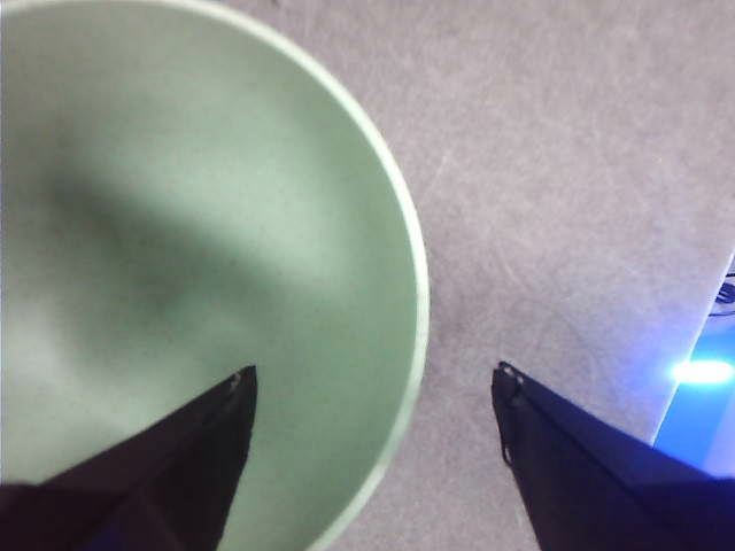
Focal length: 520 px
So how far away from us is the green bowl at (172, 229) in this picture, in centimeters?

20.7 centimetres

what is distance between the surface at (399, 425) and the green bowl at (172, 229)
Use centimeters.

12.9 centimetres

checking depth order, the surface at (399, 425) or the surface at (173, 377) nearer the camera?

the surface at (399, 425)

